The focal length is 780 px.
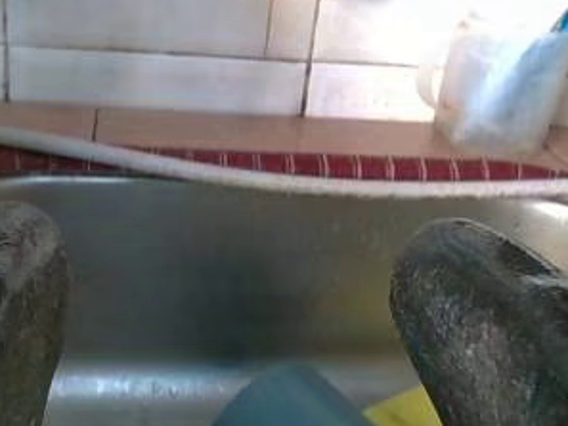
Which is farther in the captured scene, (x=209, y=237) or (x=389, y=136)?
(x=389, y=136)

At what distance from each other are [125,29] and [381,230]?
194 millimetres

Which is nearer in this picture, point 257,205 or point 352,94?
point 257,205

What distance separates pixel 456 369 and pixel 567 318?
1.8cm

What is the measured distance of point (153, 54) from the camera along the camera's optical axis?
0.470 metres

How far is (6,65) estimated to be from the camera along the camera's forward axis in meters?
0.455

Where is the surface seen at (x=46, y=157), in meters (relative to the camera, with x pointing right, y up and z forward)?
(-0.129, 0.030, 0.407)

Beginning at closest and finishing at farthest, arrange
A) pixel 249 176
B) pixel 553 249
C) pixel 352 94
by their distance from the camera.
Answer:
pixel 249 176
pixel 553 249
pixel 352 94

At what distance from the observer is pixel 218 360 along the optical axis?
0.468 metres

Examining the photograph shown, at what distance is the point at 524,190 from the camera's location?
446mm

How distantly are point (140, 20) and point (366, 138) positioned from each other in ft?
0.515

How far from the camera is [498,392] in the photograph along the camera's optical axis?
82 mm

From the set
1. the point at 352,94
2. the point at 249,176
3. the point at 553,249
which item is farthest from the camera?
the point at 352,94

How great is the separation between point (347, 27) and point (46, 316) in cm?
42.5

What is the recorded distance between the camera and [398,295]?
108mm

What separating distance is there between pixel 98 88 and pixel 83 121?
32 mm

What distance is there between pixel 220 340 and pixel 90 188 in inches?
4.91

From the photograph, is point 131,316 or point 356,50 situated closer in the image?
point 131,316

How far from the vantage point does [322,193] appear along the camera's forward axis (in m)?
0.426

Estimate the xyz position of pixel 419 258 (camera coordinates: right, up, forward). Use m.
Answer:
(0.017, -0.006, 0.101)

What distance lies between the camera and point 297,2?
0.475 m

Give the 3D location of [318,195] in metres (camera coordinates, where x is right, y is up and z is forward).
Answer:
(0.018, 0.010, 0.434)

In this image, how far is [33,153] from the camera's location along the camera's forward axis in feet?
1.334
